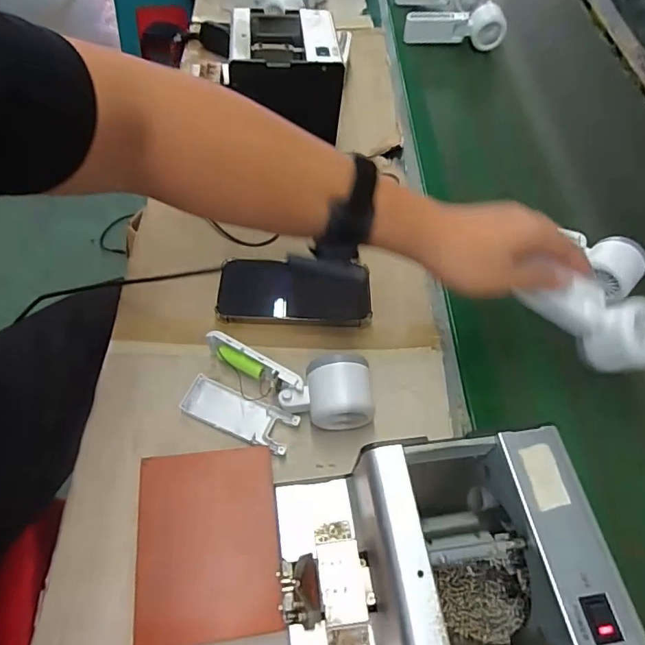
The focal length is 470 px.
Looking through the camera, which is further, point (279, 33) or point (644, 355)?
point (279, 33)

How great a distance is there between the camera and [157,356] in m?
0.469

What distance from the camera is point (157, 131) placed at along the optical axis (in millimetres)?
309

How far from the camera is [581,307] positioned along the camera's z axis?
0.420m

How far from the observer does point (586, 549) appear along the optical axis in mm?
259

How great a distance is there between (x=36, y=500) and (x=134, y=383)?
0.726 feet

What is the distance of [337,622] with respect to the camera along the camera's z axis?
27.1 cm

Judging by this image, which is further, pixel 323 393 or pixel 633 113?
pixel 633 113

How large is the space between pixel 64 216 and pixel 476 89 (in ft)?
4.711

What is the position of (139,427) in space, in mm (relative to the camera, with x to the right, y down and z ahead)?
(-168, 97, 429)

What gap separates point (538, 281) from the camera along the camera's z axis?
40.0 cm

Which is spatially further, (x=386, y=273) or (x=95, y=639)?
(x=386, y=273)

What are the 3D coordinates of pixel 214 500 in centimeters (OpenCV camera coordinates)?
(-8.4, 13.7, 36.2)

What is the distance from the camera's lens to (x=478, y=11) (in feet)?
2.757

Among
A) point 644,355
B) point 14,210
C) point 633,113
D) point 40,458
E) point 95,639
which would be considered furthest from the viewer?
point 14,210

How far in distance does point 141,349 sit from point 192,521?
18.9 cm

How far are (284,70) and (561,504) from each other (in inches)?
19.18

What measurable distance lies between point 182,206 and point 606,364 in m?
0.402

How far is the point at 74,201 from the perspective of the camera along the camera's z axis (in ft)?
5.391

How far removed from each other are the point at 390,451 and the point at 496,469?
0.077m

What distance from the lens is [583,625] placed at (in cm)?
23.9

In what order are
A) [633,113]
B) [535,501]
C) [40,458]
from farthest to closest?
1. [633,113]
2. [40,458]
3. [535,501]

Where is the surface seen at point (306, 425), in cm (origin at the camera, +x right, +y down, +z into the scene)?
(-1.5, 9.6, 44.1)
